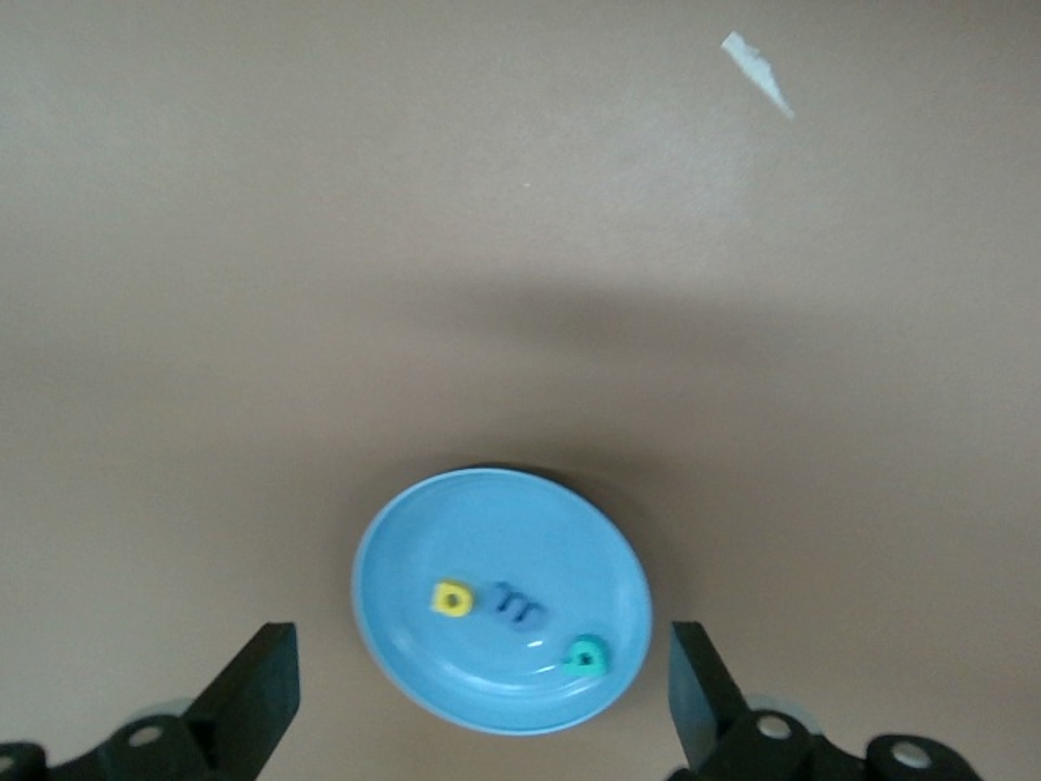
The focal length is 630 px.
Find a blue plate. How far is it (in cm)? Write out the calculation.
Pixel: (505, 597)
Edges: (355, 602), (649, 602)
Apparent size = 649 − 355 = 294 px
Physical size ≈ 19.9 cm
Depth = focal length × physical size / apparent size = 630 × 19.9 / 294 = 42.6 cm
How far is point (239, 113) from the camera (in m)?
0.39
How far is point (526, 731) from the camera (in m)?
0.43
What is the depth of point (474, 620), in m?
0.45
